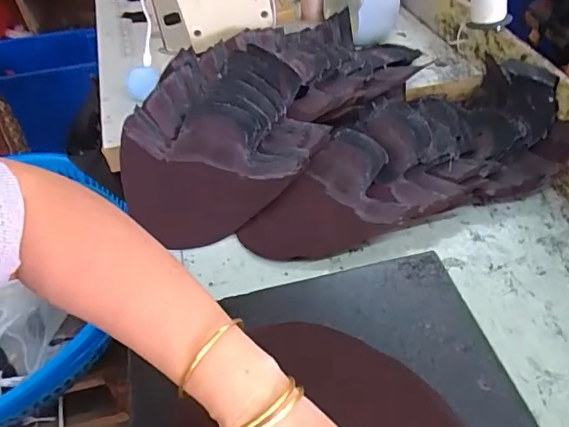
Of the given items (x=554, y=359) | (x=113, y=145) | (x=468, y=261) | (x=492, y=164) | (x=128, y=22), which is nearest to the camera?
(x=554, y=359)

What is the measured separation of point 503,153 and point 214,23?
458mm

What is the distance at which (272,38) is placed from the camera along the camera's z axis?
73.2cm

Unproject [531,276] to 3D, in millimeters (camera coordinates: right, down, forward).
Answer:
(262, 67, 481)

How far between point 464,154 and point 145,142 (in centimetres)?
39.1

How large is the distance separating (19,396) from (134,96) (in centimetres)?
40.5

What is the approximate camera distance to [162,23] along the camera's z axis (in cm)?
89.0

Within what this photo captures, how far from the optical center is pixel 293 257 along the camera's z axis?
52.1cm

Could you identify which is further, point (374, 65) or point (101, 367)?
point (101, 367)

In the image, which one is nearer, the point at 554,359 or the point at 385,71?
the point at 554,359

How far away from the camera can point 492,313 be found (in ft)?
1.478

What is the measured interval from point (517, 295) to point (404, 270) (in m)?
0.122

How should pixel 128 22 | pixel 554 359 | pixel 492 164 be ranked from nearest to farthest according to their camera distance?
pixel 554 359 < pixel 492 164 < pixel 128 22

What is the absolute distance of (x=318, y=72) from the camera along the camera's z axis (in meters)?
0.651

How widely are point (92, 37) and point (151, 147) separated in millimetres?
1088

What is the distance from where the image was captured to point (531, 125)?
22.94 inches

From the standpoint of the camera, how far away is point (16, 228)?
0.970 feet

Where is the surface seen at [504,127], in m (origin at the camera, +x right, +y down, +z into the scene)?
(0.285, -0.111, 0.597)

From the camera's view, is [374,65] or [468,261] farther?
[374,65]

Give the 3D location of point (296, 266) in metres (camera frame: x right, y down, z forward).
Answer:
(0.015, 0.057, 0.515)

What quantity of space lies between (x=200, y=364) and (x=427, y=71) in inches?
22.01

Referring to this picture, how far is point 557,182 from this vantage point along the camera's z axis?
0.572 meters

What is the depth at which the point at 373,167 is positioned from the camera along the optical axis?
1.813 ft
